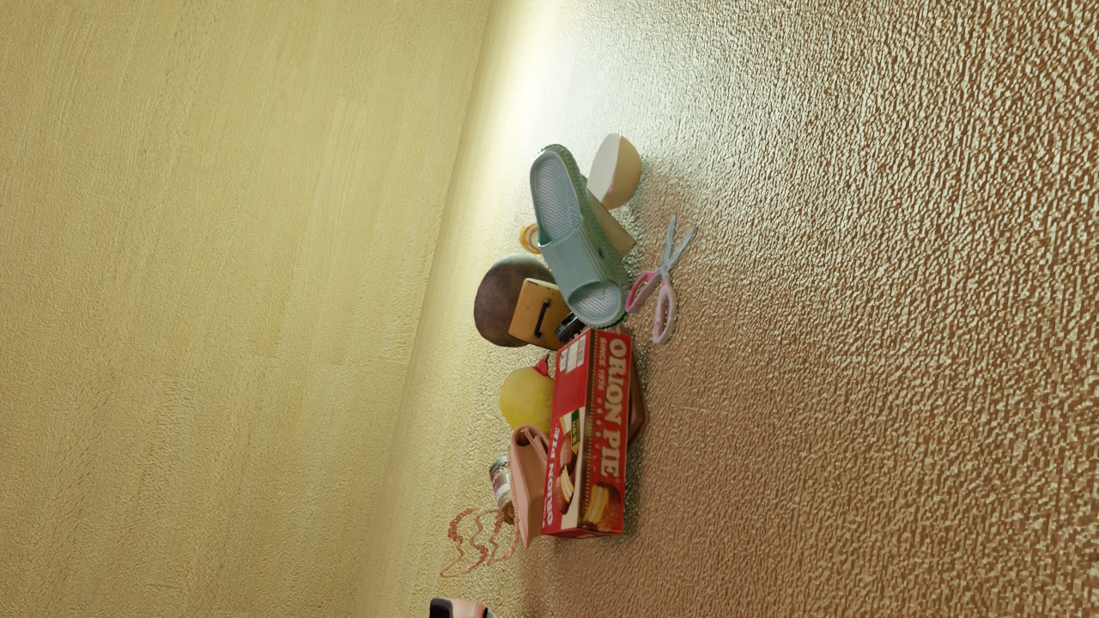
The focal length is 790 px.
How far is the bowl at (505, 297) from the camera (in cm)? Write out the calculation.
Edges: (529, 255), (492, 343)
Real size across the line of sight ≈ 16.1 cm
Apparent size = √((529 - 492)² + (343 - 255)²) = 95 px
Depth = focal length · real size / apparent size = 790 · 16.1 / 95 = 133.9 cm
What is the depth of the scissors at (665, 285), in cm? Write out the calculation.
Edges: (691, 228), (663, 344)
Real size across the line of sight ≈ 14.3 cm
Apparent size = √((691 - 663)² + (344 - 228)²) = 119 px
Depth = focal length · real size / apparent size = 790 · 14.3 / 119 = 94.9 cm
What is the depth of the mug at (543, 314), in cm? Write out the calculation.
Edges: (550, 282), (533, 345)
Real size across the line of sight ≈ 10.1 cm
Apparent size = √((550 - 533)² + (345 - 282)²) = 65 px
Depth = focal length · real size / apparent size = 790 · 10.1 / 65 = 122.8 cm
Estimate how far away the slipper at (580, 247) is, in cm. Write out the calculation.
Edges: (537, 158), (614, 324)
Real size across the line of sight ≈ 25.1 cm
Apparent size = √((614 - 537)² + (324 - 158)²) = 183 px
Depth = focal length · real size / apparent size = 790 · 25.1 / 183 = 108.4 cm
